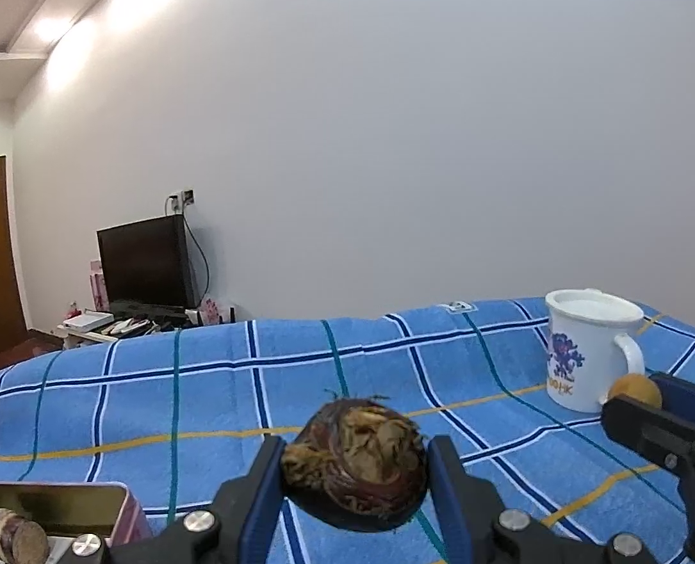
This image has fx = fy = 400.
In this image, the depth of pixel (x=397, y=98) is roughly 126.1 centimetres.
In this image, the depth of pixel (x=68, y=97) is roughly 218.8 centimetres.
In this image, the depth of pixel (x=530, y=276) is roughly 117.4 centimetres.
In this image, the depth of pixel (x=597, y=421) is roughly 28.0 centimetres.
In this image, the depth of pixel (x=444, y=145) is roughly 122.3 centimetres.
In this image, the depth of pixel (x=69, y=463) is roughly 24.9 centimetres.
